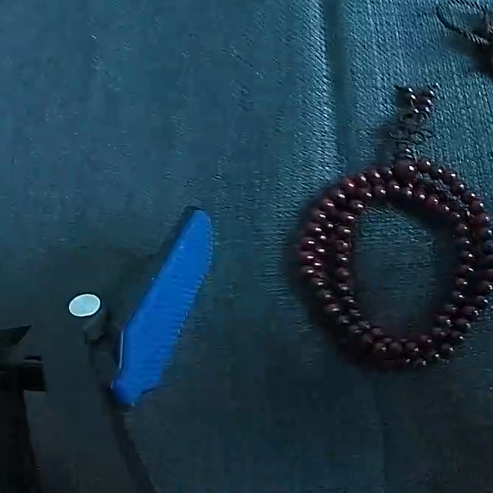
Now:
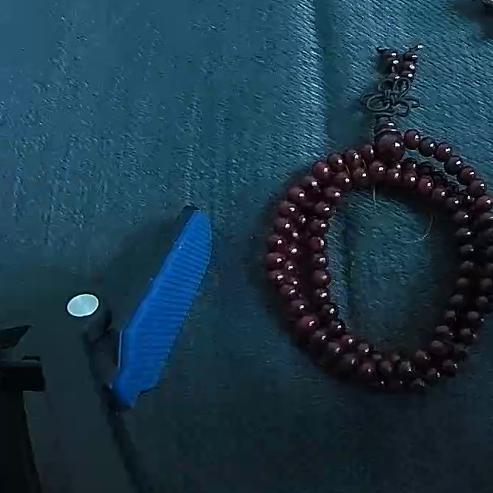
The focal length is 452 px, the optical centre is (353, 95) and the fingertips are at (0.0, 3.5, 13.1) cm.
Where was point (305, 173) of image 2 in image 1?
[328, 186]
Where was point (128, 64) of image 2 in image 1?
[151, 83]
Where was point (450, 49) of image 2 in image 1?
[442, 79]
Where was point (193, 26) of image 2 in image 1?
[214, 52]
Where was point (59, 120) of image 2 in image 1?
[74, 132]
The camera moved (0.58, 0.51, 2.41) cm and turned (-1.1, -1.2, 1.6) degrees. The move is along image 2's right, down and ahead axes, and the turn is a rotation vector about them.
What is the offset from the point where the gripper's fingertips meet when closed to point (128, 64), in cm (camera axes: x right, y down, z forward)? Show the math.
In image 1: (151, 83)
Lens distortion: too large to triangulate
Depth: about 14.7 cm
Right of the camera: about -8.1 cm
Down from the camera: about -1.1 cm
From the fingertips = (right, down, depth) - fingertips = (-8.1, -1.1, 14.7) - (0.0, 3.5, 13.1) = (-8.1, -4.6, 1.6) cm
Between the fingers? no
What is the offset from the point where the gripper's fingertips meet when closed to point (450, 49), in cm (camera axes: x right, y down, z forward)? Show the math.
In image 1: (442, 79)
Lens distortion: small
Without the rotation = (442, 79) rotated by (1.1, 1.2, -1.6) degrees = (451, 68)
Parallax in y = 68 - 49 = 19 px
Pixels from centre = 68 - 95 = -27 px
Depth = (focal length * move down - pixels from centre * move ahead) / parallax = (452 * 0.51 - (-27) * 2.41) / 19 = (230.52 - (-65.07)) / 19 = 295.59 / 19 = 15.6 cm
Right of the camera = (x - centre x) * depth / focal length = (450 - 353) * 15.6 / 452 = 3.3 cm
Down from the camera = (y - centre y) * depth / focal length = (49 - 95) * 15.6 / 452 = -1.6 cm
From the fingertips = (right, down, depth) - fingertips = (3.3, -1.6, 15.6) - (0.0, 3.5, 13.1) = (3.3, -5.1, 2.5) cm
Between the fingers? no
